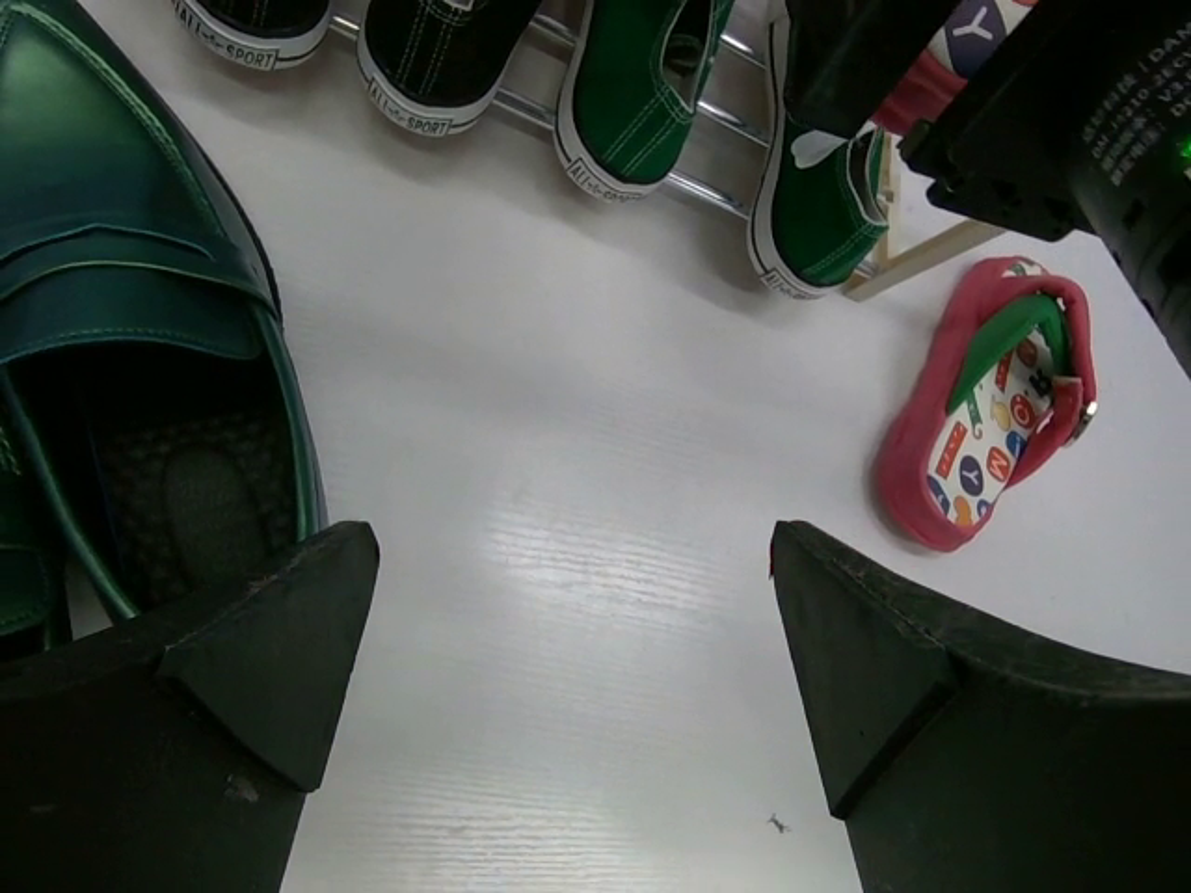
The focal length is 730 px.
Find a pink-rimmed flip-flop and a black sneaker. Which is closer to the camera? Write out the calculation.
Pink-rimmed flip-flop: pixel (1002, 399), depth ≈ 50.1 cm
Black sneaker: pixel (436, 56), depth ≈ 29.7 cm
Compare the depths: 29.7 < 50.1
Answer: black sneaker
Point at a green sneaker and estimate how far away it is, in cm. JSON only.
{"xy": [642, 60], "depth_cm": 34.3}
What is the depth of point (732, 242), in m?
0.46
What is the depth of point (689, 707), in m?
0.39
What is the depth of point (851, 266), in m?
0.39
